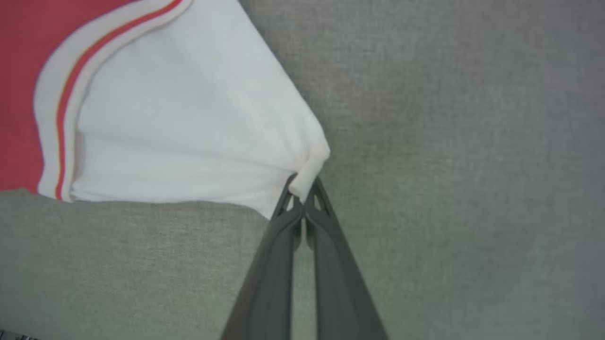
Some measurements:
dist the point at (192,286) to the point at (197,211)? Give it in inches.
roughly 1.9 inches
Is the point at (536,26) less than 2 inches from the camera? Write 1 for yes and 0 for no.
0
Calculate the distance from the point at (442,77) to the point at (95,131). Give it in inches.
roughly 7.1 inches
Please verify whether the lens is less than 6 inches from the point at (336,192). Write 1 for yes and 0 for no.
1
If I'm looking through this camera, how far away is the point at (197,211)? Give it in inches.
I'd estimate 4.9 inches.
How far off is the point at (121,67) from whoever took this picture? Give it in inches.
I'd say 4.5 inches.
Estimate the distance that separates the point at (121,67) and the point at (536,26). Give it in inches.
My estimate is 8.4 inches.
